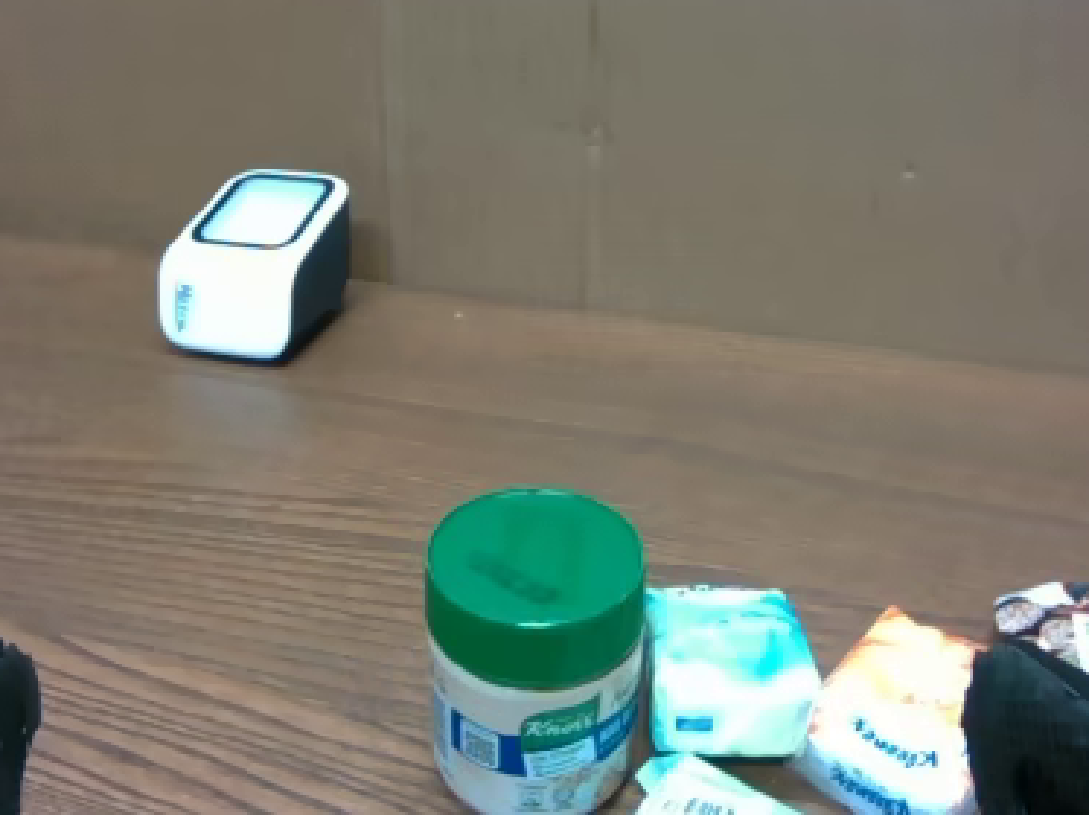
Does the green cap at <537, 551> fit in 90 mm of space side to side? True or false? true
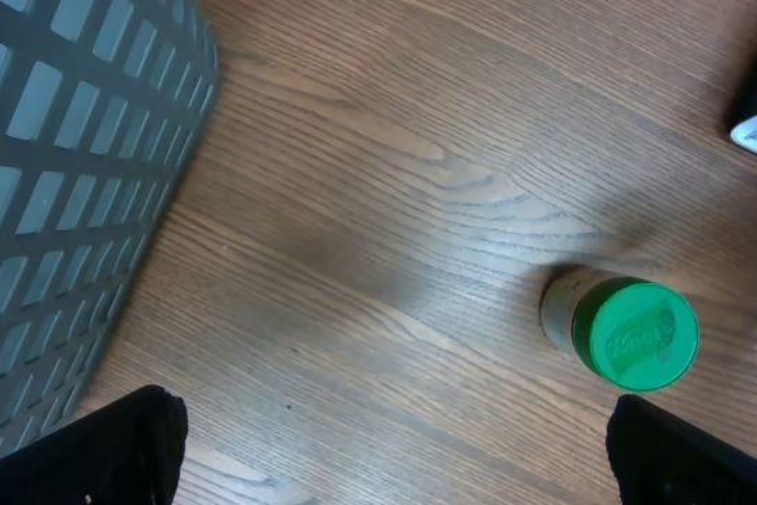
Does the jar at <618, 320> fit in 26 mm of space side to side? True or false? false
